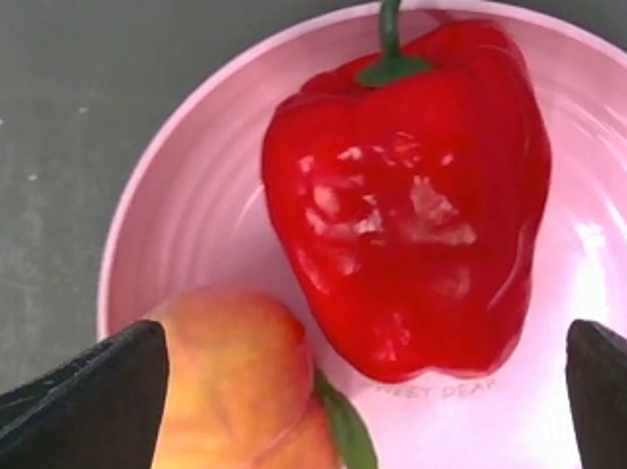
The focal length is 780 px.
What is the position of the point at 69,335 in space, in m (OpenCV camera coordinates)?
(-0.083, 0.035, 0.272)

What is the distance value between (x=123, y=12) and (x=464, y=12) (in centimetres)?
10.9

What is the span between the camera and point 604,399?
0.397ft

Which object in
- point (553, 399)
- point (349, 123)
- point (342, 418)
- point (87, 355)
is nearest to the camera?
point (87, 355)

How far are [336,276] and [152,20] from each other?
0.112 meters

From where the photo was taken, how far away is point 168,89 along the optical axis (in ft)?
0.818

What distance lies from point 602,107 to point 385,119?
0.079m

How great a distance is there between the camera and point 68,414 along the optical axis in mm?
104

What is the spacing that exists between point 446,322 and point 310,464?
0.168ft

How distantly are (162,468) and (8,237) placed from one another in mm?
117

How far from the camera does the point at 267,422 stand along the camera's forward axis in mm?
190

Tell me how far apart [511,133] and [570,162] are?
0.064 m

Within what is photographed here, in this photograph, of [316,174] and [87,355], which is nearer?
[87,355]

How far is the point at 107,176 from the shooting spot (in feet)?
0.848

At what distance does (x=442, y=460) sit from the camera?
0.253 meters

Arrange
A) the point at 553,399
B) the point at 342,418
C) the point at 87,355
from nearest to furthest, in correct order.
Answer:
the point at 87,355 < the point at 342,418 < the point at 553,399

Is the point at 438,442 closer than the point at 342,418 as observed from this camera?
No

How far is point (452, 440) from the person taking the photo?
0.251 meters

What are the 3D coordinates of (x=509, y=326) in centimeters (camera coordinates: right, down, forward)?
(5.0, 2.4, 19.4)

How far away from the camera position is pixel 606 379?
0.120 meters

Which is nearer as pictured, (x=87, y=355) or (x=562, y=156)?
(x=87, y=355)

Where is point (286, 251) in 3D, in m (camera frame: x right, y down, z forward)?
(-0.006, 0.004, 0.190)

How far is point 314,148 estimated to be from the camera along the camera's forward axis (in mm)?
178
